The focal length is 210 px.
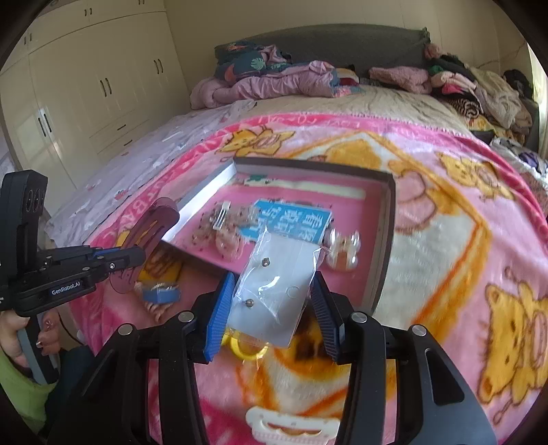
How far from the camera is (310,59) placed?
57.49 inches

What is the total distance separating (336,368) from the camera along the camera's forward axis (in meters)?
0.151

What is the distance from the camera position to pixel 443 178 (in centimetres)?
30.2

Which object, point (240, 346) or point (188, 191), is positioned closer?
point (240, 346)

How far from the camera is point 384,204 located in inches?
11.01

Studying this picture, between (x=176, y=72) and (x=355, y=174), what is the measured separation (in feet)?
9.760

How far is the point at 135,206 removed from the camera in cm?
43.3

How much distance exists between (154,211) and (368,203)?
0.279 m

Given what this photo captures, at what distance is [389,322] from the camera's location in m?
0.165

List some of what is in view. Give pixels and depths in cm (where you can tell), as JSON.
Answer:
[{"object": "wardrobe", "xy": [85, 85]}, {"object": "white comb clip", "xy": [287, 427]}, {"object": "white card", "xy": [277, 284], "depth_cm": 11.5}, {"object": "yellow ring", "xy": [247, 346]}, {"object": "blue clip", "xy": [160, 294], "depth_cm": 20.4}]

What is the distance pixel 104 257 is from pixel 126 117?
2446 millimetres

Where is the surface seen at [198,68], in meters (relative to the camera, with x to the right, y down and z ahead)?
(-0.960, -2.029, 2.052)

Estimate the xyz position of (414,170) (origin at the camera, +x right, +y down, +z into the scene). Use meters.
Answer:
(0.281, -0.108, 0.336)

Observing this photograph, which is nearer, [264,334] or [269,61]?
[264,334]

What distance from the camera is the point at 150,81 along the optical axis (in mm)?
1775

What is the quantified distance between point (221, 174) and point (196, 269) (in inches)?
7.96

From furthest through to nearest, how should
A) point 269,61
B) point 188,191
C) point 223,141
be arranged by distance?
point 269,61
point 223,141
point 188,191

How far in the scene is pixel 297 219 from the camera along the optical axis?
288mm
